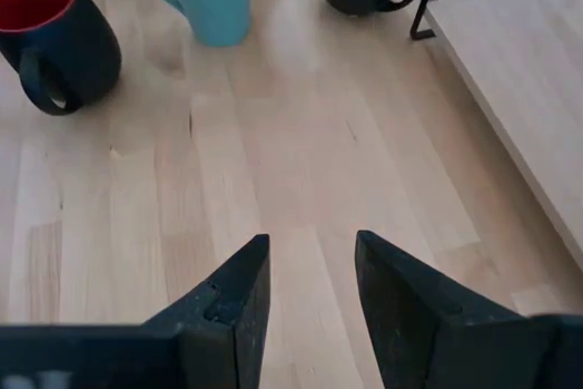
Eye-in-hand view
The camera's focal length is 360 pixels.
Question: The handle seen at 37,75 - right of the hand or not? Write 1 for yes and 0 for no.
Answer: 0

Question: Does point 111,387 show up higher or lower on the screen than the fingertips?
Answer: lower

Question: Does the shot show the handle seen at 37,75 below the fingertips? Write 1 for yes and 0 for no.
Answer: 0

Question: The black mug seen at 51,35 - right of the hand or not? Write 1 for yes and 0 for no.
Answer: 0

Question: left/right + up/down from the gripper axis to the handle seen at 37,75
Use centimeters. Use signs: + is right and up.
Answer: -22.8, 4.1

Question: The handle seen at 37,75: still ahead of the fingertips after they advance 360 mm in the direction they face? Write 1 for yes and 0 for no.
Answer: 0

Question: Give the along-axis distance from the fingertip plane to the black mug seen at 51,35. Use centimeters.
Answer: 25.3

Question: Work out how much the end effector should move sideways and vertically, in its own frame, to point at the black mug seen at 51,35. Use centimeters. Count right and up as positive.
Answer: -21.4, 7.5

